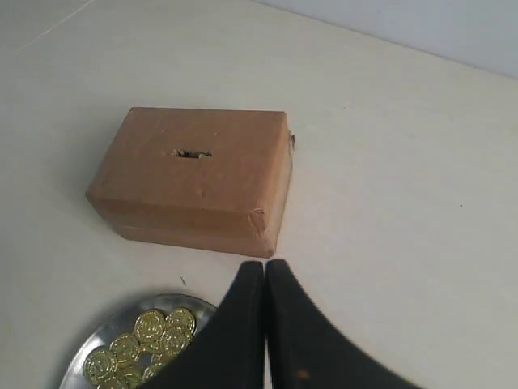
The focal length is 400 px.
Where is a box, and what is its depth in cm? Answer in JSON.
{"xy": [197, 178], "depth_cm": 40.4}
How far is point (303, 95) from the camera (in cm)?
60.3
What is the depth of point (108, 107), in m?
0.659
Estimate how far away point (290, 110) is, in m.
0.588
